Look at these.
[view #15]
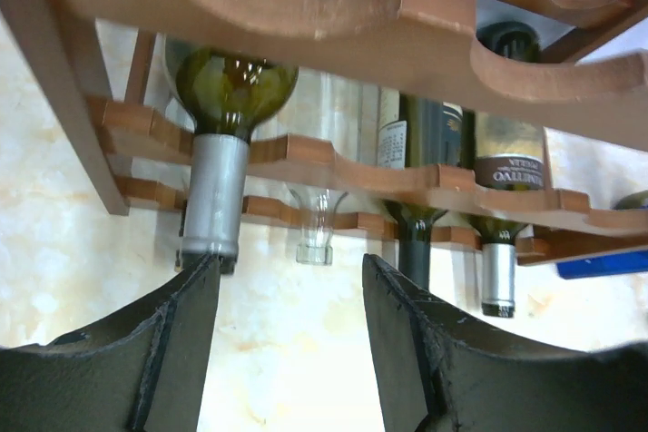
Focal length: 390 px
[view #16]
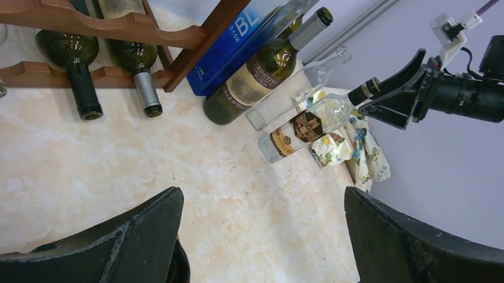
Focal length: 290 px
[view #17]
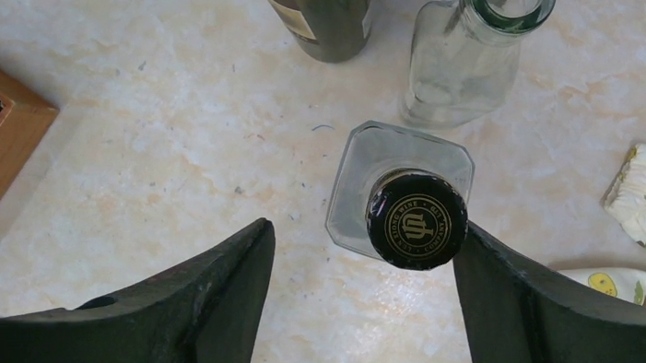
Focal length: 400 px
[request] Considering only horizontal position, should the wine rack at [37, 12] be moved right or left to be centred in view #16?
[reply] right
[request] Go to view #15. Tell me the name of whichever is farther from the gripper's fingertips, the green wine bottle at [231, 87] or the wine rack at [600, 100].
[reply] wine rack
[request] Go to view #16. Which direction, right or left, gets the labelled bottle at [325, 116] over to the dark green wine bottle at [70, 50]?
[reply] left
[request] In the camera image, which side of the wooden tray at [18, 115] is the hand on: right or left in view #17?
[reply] right
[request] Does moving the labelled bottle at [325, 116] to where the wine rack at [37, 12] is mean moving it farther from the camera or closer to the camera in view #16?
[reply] closer
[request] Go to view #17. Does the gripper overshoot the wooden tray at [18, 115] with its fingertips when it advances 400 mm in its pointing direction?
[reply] yep
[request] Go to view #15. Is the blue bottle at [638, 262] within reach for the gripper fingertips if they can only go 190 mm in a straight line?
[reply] nope
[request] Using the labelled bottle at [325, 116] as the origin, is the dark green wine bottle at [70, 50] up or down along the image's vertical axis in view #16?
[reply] up
